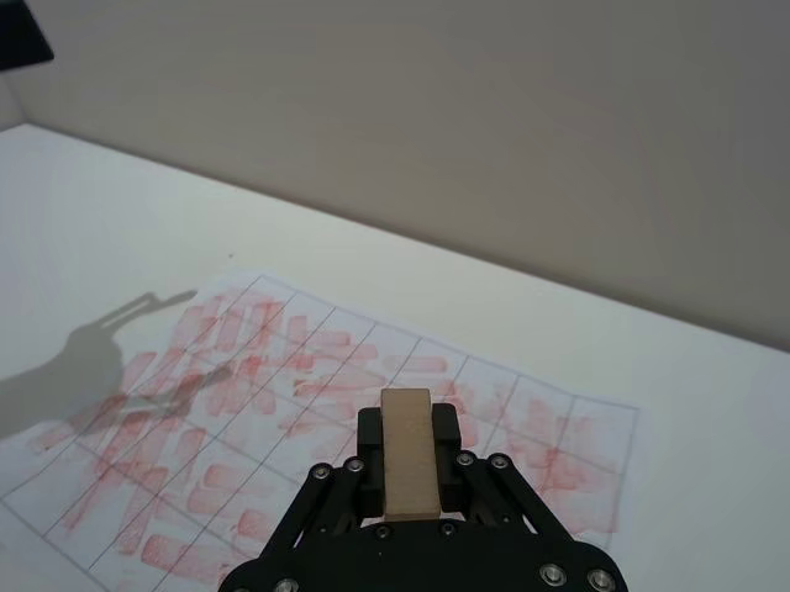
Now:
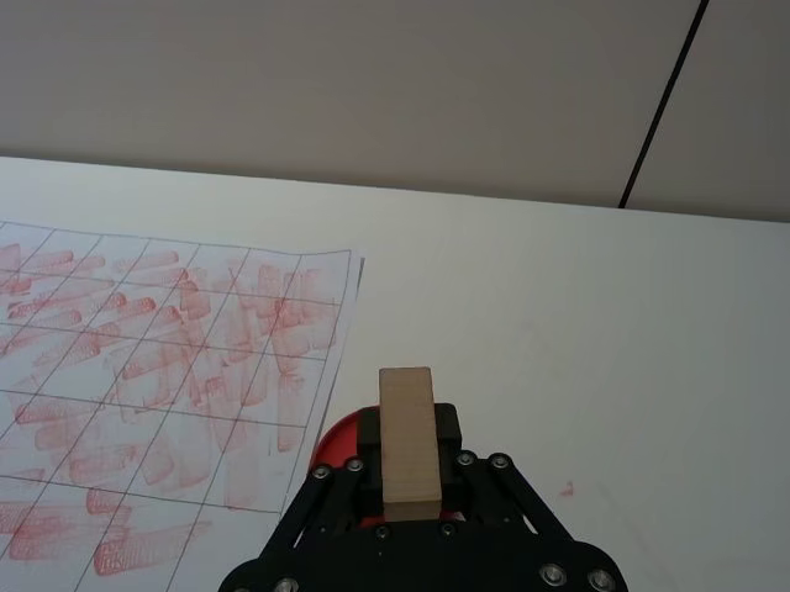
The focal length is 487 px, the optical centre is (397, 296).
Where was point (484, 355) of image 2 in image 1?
out of view
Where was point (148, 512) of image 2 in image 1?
out of view
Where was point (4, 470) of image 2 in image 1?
hidden
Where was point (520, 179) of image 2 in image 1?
out of view
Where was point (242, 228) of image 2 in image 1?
[513, 348]
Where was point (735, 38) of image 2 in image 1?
out of view
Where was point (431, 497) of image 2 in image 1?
moved
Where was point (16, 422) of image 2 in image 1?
hidden
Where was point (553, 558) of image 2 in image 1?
on the gripper
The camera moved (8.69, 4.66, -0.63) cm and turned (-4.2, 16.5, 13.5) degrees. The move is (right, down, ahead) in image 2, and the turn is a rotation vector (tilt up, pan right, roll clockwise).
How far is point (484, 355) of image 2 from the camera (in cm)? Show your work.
In image 1: out of view, so can't triangulate
Depth ≈ 26.3 cm
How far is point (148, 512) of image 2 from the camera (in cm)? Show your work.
In image 1: out of view, so can't triangulate
Depth ≈ 20.3 cm
